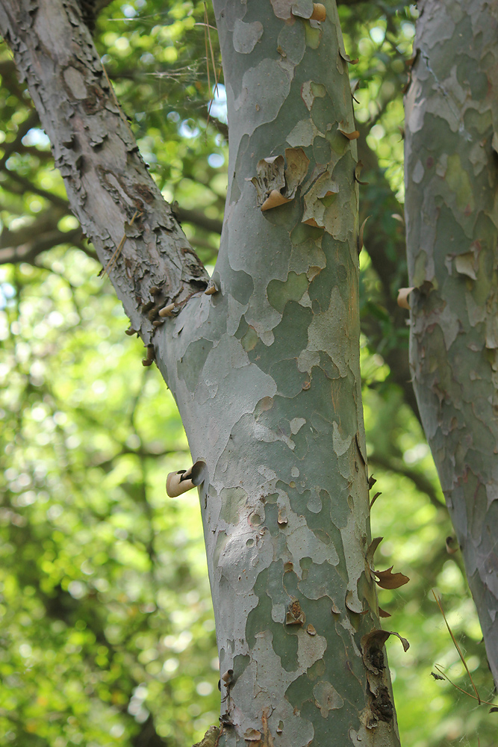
> how wide the curled bark flake at pixel (279, 178) is?
About 5.2 cm.
> What length does the curled bark flake at pixel (279, 178) have?
About 7.8 cm.
> If you measured from the camera, would the curled bark flake at pixel (279, 178) or the thin twig at pixel (458, 648) be closer?
The curled bark flake.
